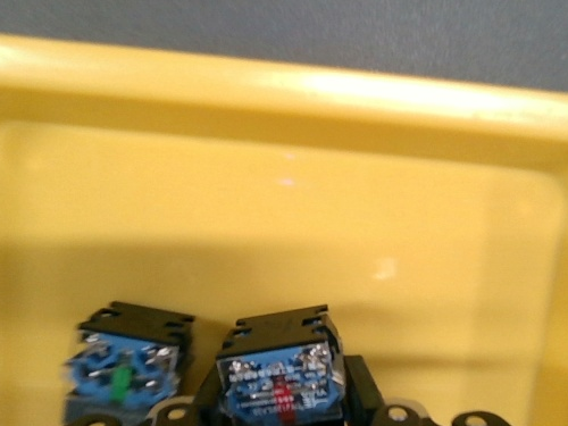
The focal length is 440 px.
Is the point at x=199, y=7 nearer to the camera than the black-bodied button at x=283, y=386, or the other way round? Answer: the black-bodied button at x=283, y=386
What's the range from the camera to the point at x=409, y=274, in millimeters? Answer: 169 mm
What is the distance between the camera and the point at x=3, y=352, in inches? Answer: 6.9 in
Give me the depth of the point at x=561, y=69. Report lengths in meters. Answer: 0.160 m
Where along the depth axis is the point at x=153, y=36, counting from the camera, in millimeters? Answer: 163 mm
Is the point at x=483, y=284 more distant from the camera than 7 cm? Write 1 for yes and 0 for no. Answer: 1
